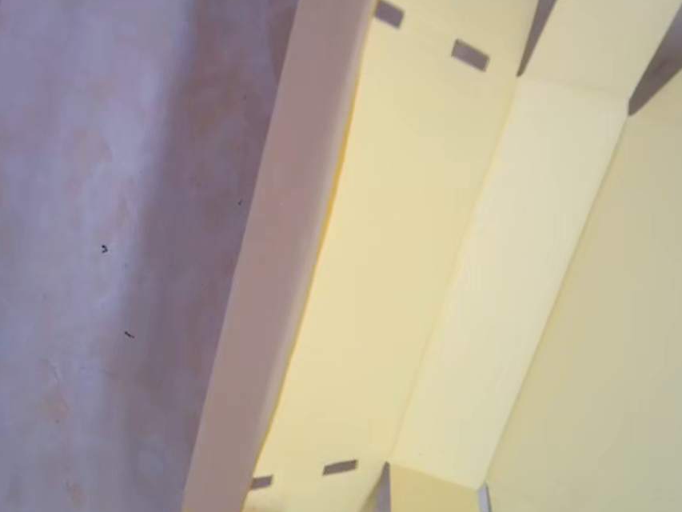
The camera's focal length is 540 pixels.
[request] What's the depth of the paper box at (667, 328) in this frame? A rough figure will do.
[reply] Somewhere near 0.23 m.
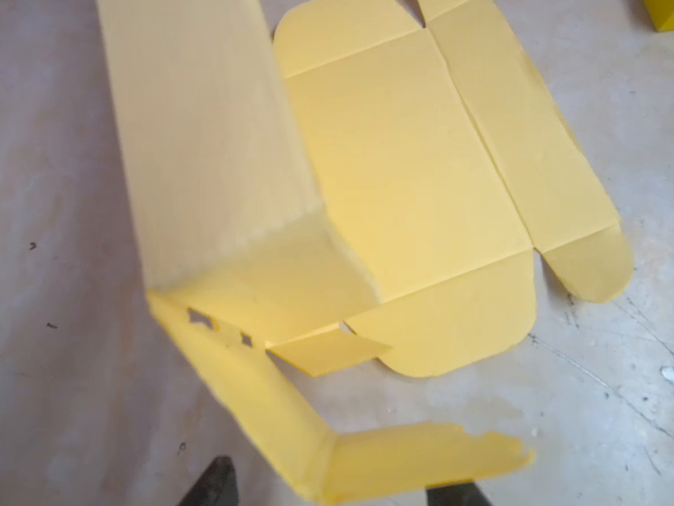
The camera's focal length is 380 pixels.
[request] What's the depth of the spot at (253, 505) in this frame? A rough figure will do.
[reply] Somewhere near 0.17 m.
